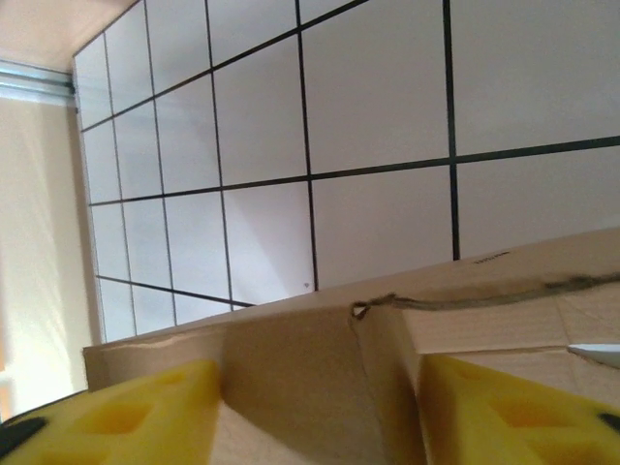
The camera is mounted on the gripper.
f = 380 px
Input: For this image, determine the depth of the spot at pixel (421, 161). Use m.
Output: 0.21 m.
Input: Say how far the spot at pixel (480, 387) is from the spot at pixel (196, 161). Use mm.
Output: 325 mm.
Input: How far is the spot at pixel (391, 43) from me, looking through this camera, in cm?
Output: 22 cm.
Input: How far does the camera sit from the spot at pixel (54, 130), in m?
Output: 0.58 m.
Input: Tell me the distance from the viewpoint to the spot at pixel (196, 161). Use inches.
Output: 14 in.
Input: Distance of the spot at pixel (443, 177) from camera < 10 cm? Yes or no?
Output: No.
